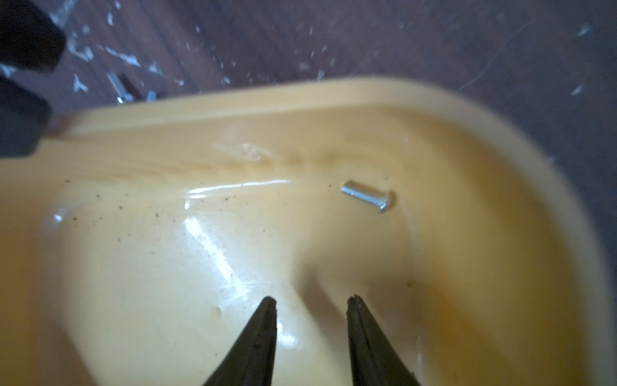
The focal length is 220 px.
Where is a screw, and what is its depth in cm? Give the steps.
Pixel: (369, 195)
Endpoints: (346, 181), (389, 204)
Span in pixels = sqrt((389 - 346)^2 + (204 - 181)^2) = 49 px
True span: about 2.4 cm
Distance = focal length * true span / span in pixels = 220 * 2.4 / 49 = 10.8 cm
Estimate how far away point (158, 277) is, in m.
0.123
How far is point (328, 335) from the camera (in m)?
0.111
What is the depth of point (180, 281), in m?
0.122
